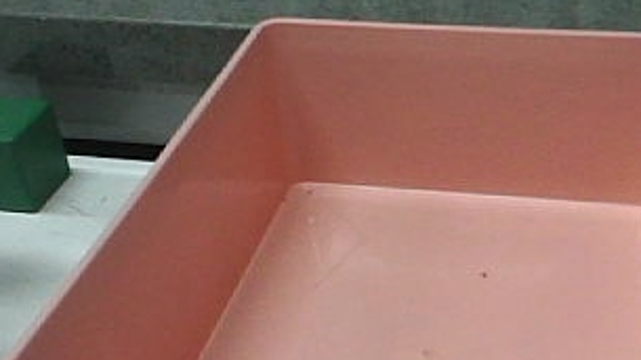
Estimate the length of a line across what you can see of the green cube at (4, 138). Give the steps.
True size ≈ 6.6 cm
Edges: (4, 97), (4, 209)
Size in pixels = 209 − 97 = 112 px
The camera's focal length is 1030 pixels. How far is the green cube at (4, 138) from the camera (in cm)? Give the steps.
Depth = focal length × true size / size in pixels = 1030 × 6.6 / 112 = 60.7 cm
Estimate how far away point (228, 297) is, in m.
0.535
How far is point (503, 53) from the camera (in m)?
0.553
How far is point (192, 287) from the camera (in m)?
0.491
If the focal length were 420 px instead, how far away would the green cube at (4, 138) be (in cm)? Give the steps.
Depth = focal length × true size / size in pixels = 420 × 6.6 / 112 = 24.8 cm
